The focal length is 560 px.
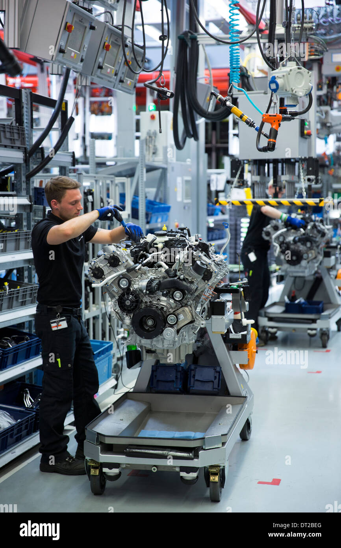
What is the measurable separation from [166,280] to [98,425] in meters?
0.94

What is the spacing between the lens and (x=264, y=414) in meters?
4.25

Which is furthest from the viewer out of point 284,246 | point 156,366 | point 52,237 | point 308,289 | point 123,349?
point 308,289

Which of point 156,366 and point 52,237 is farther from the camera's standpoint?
point 156,366

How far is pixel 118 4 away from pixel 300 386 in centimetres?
360

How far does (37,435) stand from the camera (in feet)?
11.8

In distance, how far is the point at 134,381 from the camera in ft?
16.4

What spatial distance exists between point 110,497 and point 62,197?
167cm

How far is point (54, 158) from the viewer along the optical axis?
13.0ft

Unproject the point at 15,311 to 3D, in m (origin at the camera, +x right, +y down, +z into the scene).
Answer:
(-0.98, 0.24, 3.52)

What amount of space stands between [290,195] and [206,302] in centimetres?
270

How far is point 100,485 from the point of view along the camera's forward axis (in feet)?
9.71

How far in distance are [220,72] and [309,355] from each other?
364 inches

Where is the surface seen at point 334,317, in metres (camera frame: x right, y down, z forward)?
(1.87, 0.50, 6.37)

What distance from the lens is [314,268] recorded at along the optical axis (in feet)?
20.5

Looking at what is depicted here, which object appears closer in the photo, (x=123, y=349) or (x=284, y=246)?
(x=123, y=349)

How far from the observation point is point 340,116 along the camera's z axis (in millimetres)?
9703

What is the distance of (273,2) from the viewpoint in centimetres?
323

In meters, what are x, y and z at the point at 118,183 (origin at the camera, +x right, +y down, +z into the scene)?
(-0.55, -0.97, 5.93)

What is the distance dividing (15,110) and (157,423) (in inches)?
88.0

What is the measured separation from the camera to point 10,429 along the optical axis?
3.34 m

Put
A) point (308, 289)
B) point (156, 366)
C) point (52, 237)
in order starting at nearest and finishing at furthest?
point (52, 237), point (156, 366), point (308, 289)

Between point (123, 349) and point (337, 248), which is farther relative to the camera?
point (337, 248)
